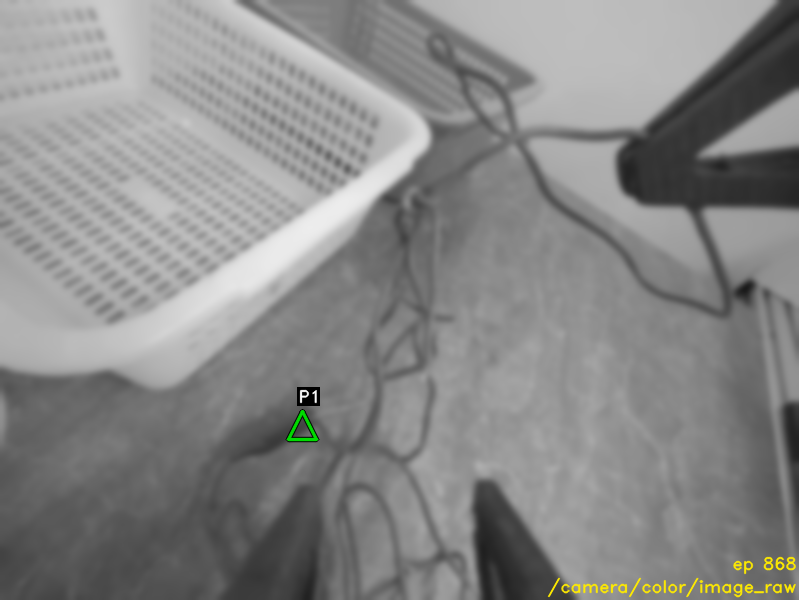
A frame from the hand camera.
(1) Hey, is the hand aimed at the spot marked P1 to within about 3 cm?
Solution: no
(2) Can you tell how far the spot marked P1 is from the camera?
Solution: 19.9 cm
